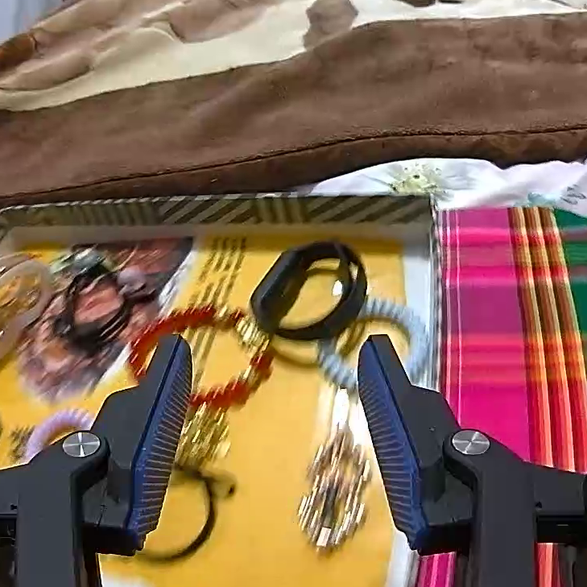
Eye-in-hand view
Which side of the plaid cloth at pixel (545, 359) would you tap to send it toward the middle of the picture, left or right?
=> Right.
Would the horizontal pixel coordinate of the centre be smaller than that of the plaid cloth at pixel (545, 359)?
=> Yes.
